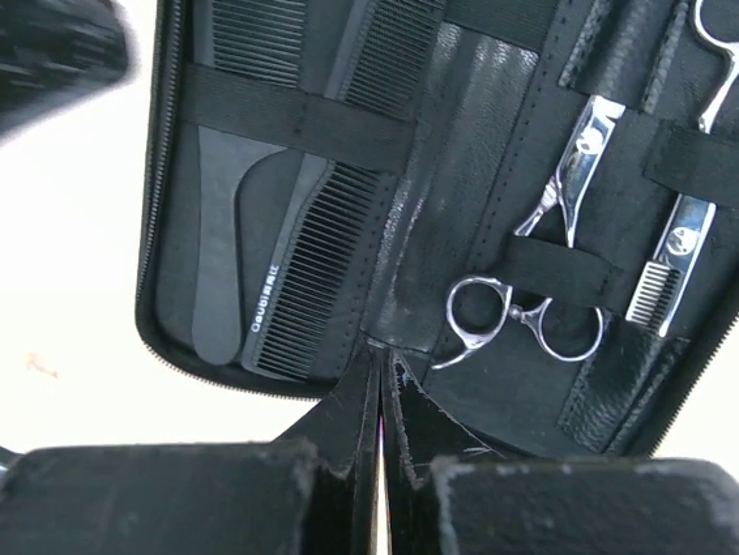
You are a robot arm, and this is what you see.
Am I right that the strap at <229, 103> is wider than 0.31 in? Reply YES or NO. YES
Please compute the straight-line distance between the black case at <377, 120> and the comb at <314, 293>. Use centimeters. Best guess: 6.7 cm.
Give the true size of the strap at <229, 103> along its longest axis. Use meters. I make the strap at <229, 103> about 0.082 m.
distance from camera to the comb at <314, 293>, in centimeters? Its depth is about 19.6 cm.
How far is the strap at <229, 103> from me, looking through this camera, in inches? It's 7.0 in away.
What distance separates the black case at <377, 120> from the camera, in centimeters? Somewhere near 17.5 cm.
